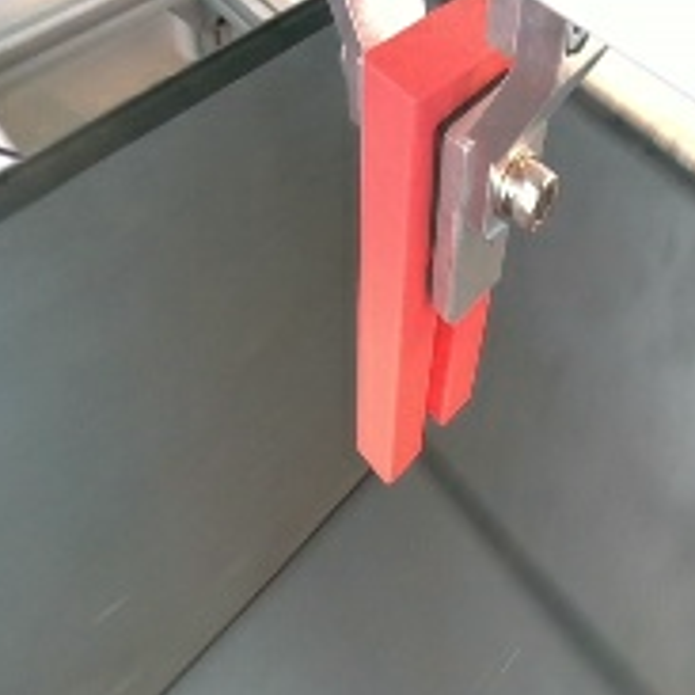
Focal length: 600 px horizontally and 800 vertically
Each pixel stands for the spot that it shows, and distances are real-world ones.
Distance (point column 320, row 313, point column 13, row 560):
19.7cm
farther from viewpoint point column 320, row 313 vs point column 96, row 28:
Point column 96, row 28
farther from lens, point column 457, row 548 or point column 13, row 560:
Point column 457, row 548
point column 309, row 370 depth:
38.7cm
